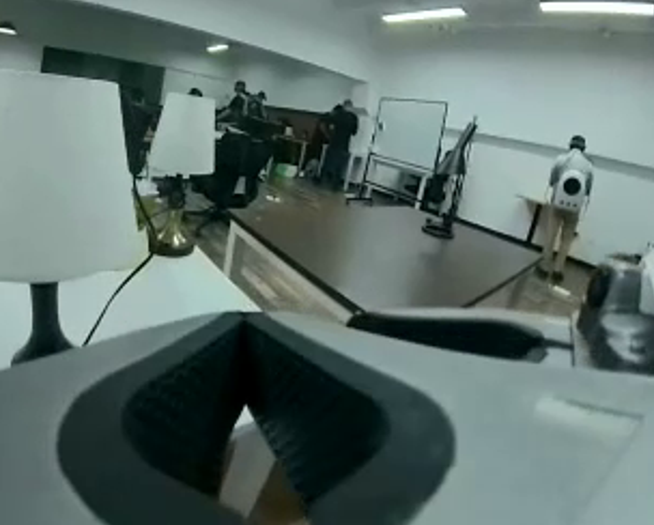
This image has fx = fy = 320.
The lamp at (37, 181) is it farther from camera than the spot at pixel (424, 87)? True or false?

false

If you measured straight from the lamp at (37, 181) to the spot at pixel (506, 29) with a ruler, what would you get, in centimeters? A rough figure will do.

574 centimeters

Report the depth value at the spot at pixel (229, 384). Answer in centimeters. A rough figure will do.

11 centimeters

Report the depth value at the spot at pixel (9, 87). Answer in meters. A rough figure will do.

0.14 meters

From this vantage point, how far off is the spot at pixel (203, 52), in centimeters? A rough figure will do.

408 centimeters

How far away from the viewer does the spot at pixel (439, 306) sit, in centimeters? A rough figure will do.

83 centimeters

